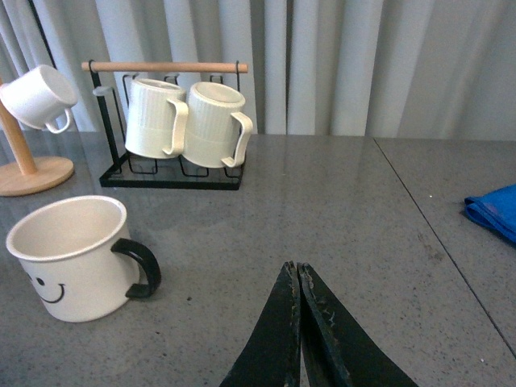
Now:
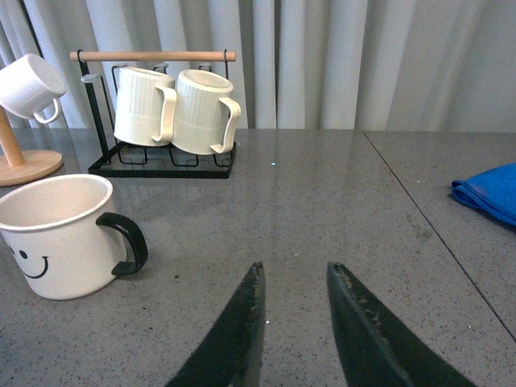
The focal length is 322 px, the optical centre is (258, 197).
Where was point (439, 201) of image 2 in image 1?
[452, 218]
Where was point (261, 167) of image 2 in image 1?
[271, 177]
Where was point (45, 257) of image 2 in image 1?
[61, 284]
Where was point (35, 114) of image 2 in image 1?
[47, 124]
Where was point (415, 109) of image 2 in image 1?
[428, 115]
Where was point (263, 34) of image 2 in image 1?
[274, 40]
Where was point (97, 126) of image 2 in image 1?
[109, 136]
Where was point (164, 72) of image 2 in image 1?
[175, 82]
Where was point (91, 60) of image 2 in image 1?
[102, 70]
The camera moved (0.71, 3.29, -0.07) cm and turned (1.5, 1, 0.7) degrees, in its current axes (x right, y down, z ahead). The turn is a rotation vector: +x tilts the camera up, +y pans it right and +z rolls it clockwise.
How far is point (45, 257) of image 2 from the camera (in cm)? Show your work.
Match in image 1: (61, 284)
Lens distortion: small
Corrected for the turn = (61, 284) rotated by (-1.5, -1, -0.7) degrees = (53, 297)
Parallax in y = 297 − 257 = 40 px
Pixels from centre = 297 − 197 = 100 px
Depth = (focal length × move down − pixels from centre × move ahead) / parallax = (322 × 3.29 − 100 × (-0.07)) / 40 = (1059.38 − (-7)) / 40 = 1066.38 / 40 = 26.7 cm
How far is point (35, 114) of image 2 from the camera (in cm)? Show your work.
Match in image 1: (47, 124)
Lens distortion: small
Corrected for the turn = (47, 124) rotated by (-1.5, -1, -0.7) degrees = (39, 135)
Parallax in y = 135 − 114 = 21 px
Pixels from centre = 135 − 197 = -62 px
Depth = (focal length × move down − pixels from centre × move ahead) / parallax = (322 × 3.29 − (-62) × (-0.07)) / 21 = (1059.38 − 4.34) / 21 = 1055.04 / 21 = 50.2 cm
